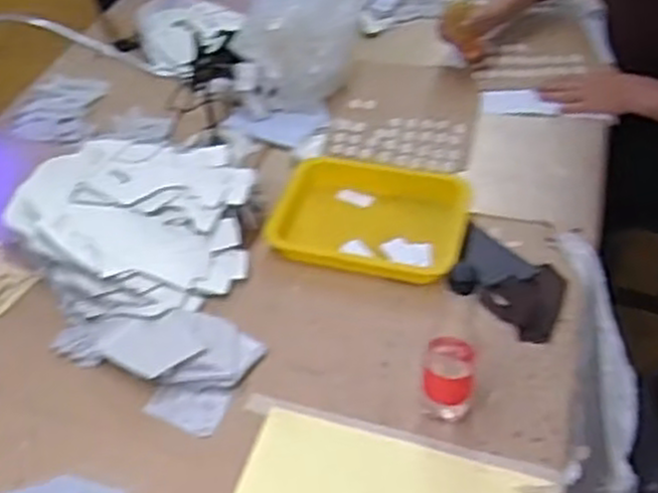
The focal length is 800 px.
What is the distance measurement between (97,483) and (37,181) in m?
0.413

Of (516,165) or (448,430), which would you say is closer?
(448,430)

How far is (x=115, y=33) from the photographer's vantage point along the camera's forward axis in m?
1.488

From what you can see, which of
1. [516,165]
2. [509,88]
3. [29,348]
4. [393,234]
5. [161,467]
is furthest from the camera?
[509,88]

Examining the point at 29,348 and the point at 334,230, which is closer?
the point at 29,348

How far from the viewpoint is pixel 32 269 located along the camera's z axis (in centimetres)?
104.6

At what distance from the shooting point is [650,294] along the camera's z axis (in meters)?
1.805

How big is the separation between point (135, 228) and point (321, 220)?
25.6 cm

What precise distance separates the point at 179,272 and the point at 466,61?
694 millimetres

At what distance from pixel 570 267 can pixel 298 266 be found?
1.135 ft

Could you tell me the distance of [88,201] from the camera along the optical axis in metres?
1.031

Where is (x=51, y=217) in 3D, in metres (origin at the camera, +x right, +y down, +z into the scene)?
(-0.362, -0.037, 1.016)

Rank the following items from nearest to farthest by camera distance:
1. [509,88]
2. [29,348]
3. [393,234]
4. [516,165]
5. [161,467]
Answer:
[161,467]
[29,348]
[393,234]
[516,165]
[509,88]

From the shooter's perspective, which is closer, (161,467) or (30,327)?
(161,467)

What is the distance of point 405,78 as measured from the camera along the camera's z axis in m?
1.356

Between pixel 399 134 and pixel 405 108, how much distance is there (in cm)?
6.7

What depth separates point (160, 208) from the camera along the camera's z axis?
1.024 meters

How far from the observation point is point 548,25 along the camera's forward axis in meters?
1.456

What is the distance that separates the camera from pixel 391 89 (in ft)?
4.422

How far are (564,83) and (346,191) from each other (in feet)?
1.504

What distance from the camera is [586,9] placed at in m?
1.517

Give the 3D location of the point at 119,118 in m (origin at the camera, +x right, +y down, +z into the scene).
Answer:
(-0.358, -0.218, 1.323)

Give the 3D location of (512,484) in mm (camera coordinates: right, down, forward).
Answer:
(182, 237, 841)
